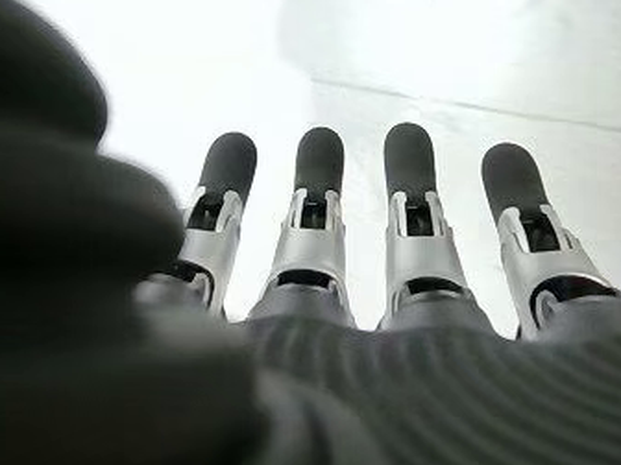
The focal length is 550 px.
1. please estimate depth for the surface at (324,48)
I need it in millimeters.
533 millimeters.
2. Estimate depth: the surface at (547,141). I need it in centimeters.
It's about 55.4 centimeters away.
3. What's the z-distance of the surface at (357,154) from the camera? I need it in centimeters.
The surface at (357,154) sits about 57.5 centimeters away.
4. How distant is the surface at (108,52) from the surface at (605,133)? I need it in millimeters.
Somewhere around 515 millimeters.
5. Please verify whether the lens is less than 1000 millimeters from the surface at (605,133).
Yes
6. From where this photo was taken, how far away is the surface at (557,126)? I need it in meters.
0.545 meters from the camera.
